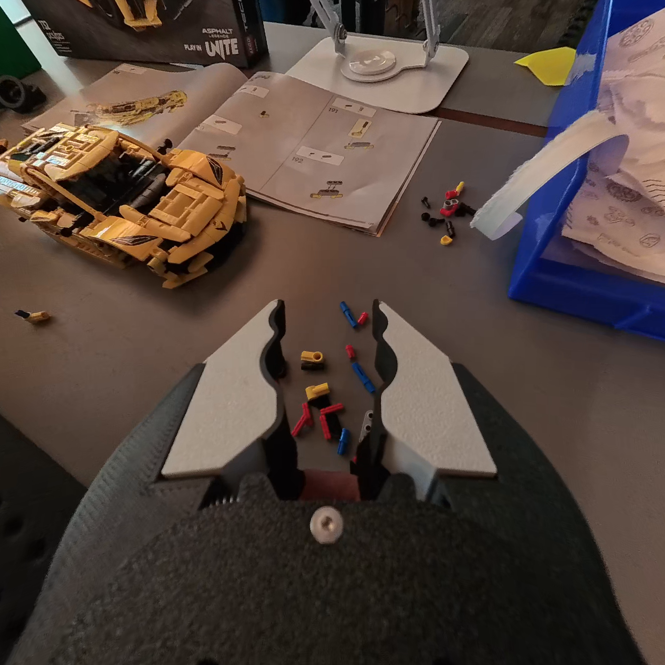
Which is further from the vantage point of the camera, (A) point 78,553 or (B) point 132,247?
(B) point 132,247

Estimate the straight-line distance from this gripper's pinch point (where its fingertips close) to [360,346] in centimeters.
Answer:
6.6

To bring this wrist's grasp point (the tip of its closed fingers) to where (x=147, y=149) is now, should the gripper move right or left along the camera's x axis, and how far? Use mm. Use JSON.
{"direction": "left", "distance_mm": 167}

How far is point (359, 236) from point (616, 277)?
179 millimetres

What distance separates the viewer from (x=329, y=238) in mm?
259

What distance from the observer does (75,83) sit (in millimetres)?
449

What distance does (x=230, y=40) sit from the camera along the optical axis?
1.286ft

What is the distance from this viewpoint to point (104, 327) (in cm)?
23.7

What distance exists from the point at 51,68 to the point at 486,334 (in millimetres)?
805

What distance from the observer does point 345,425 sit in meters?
0.185

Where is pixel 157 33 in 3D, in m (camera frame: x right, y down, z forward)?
(-0.259, -0.443, 0.413)

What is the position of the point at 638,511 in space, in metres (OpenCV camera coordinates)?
(0.167, 0.097, 0.152)

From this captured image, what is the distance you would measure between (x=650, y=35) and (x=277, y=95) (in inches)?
13.63

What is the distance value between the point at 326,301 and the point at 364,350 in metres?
0.053

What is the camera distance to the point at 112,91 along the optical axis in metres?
0.414

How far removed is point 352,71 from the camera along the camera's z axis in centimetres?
37.5

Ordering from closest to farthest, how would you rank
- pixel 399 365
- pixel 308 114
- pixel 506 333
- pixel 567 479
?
1. pixel 399 365
2. pixel 567 479
3. pixel 506 333
4. pixel 308 114

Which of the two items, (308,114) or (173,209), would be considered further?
(308,114)

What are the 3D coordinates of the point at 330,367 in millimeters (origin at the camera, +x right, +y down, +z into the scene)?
(-2, 25, 204)

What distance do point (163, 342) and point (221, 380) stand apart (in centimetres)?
17.3

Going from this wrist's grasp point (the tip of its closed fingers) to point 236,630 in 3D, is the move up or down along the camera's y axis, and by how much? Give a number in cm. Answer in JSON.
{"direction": "down", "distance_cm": 5.7}

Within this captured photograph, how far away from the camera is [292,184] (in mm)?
292

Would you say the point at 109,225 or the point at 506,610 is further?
the point at 109,225

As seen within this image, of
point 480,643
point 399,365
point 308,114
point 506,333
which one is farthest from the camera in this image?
point 308,114

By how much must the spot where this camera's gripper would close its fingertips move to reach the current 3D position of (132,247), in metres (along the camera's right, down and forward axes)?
(-0.150, -0.049, 0.058)

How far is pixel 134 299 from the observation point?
248 millimetres

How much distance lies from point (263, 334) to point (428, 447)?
69mm
